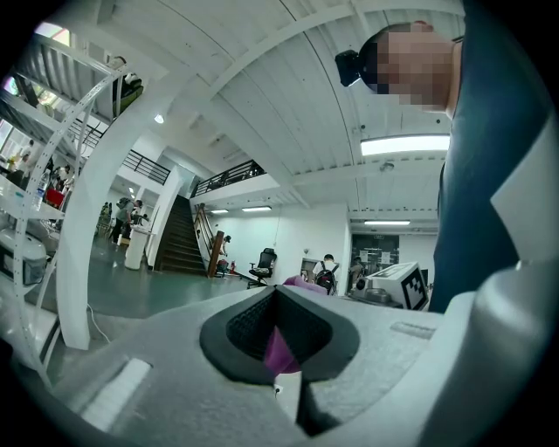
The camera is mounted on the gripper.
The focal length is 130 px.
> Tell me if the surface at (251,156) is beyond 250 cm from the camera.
no
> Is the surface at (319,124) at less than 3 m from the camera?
yes
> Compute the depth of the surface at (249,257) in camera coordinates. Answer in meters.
about 4.259 m
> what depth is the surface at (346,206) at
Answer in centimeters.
about 309.0 cm
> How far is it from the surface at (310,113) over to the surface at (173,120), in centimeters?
about 747.7 cm
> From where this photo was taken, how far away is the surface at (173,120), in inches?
about 180.3 in
